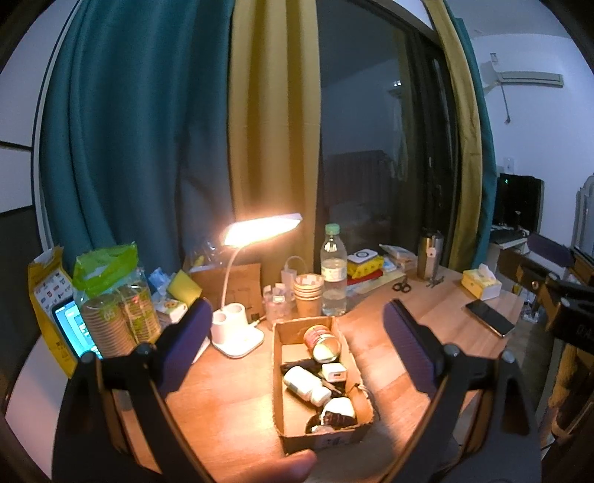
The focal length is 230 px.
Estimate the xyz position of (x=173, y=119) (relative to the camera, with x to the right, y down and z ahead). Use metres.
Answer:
(-0.300, -0.298, 0.450)

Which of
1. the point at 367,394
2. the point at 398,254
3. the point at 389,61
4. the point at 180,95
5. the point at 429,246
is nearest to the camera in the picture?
the point at 367,394

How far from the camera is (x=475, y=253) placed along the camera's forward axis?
97.7cm

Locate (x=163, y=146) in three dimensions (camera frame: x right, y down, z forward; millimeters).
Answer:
(-319, -228, 456)

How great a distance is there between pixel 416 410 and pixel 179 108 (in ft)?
2.621

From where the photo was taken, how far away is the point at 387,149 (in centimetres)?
113.8

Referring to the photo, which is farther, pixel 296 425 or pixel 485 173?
pixel 485 173

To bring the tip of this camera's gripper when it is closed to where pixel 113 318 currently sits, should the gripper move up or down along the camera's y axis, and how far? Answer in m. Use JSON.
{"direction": "down", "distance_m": 0.080}

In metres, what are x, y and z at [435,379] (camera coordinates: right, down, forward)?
(0.052, 0.051, 0.060)

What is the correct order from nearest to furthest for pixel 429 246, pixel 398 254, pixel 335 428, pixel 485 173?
pixel 335 428
pixel 429 246
pixel 398 254
pixel 485 173

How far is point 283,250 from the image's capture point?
66.1cm

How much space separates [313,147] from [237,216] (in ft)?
0.916

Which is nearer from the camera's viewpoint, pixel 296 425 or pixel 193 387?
pixel 296 425

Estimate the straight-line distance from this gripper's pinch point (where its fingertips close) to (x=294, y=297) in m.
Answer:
0.406

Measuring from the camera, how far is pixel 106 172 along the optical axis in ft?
1.288

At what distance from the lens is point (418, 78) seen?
949 millimetres

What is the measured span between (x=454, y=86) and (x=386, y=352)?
144.2cm

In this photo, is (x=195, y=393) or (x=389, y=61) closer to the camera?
(x=195, y=393)

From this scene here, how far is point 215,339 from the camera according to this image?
17.63 inches

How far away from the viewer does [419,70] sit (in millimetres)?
924

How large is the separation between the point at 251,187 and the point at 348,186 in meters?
0.534

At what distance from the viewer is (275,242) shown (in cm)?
64.7

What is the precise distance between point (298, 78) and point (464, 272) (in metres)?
0.769

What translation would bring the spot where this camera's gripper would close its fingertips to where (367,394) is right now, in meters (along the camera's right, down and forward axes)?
(0.101, 0.179, 0.121)

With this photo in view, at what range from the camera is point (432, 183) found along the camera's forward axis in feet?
3.638

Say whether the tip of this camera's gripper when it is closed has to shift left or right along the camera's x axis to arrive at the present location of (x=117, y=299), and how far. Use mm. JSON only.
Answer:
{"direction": "left", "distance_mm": 265}

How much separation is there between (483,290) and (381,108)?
1.032m
